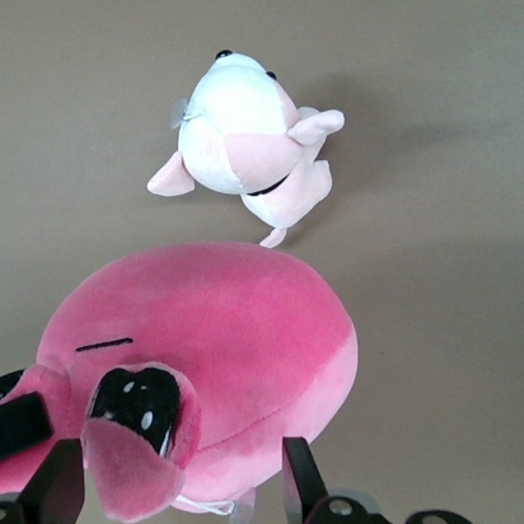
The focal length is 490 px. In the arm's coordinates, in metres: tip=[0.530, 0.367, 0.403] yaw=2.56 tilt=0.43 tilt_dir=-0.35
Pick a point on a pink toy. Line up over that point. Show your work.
Pink toy: pixel (190, 355)
Spot straight below the gripper: (234, 398)
Gap right in the picture ~ -0.020 m
Gap up in the picture ~ 0.017 m
Picture right, in the arm's axes = (cos(yaw), sin(yaw)) = (cos(2.56), sin(2.56)) = (-0.836, 0.549)
Picture up, in the arm's axes = (-sin(yaw), cos(yaw)) = (-0.549, -0.836)
Move = gap right * picture right + gap up * picture up = -0.020 * (-0.836, 0.549) + 0.017 * (-0.549, -0.836) = (0.007, -0.025) m
New position = tip + move = (0.530, 0.367) + (0.007, -0.025) = (0.537, 0.342) m
Distance to move = sqrt(0.007**2 + (-0.025)**2) = 0.026 m
Lined up before moving (within 0.02 m)? 0.026 >= 0.02, so no
